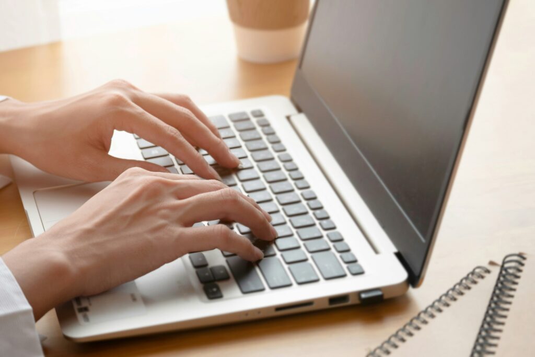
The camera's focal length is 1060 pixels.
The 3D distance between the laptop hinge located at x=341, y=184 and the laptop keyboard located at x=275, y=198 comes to two inches.
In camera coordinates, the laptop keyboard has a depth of thirty inches.
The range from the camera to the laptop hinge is thirty-one inches.
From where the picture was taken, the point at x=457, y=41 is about twenty-seven inches away.
